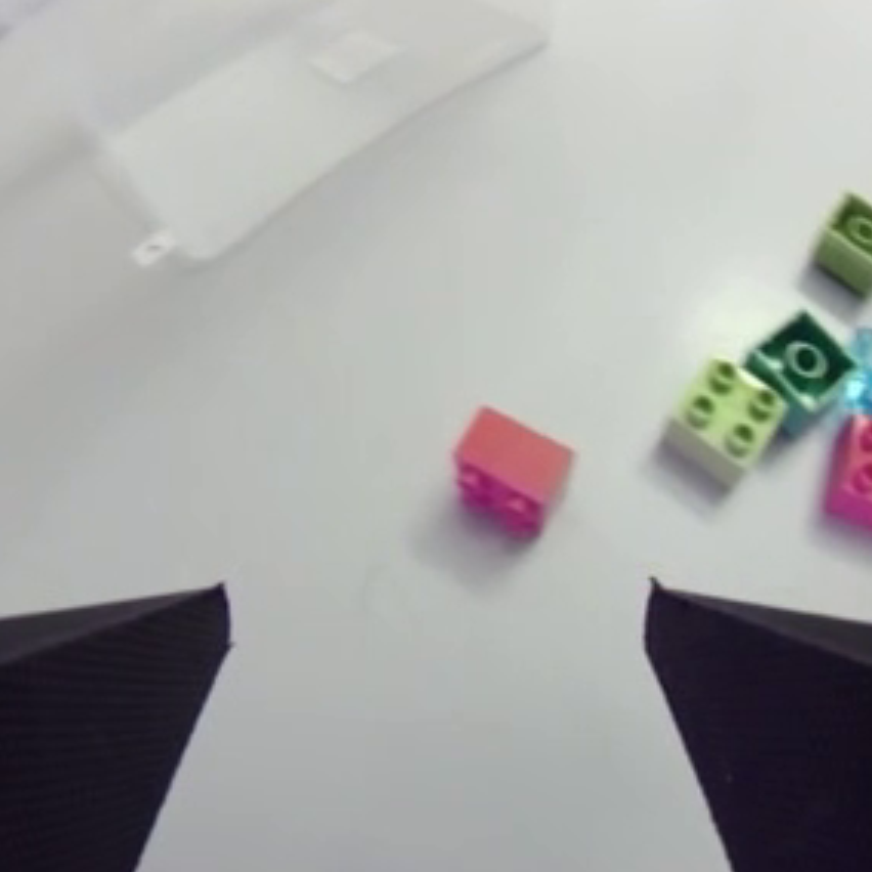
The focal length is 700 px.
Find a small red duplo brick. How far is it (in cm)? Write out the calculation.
Location: (514, 465)
Edge pixels: (460, 445), (554, 497)
Span in the image = √((554 − 460)² + (497 − 445)²) = 107 px
Actual span ≈ 3.2 cm
Distance = focal length × actual span / span in the image = 700 × 3.2 / 107 = 20.9 cm
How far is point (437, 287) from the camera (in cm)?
26.9
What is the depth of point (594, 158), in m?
0.29
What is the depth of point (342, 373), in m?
0.26
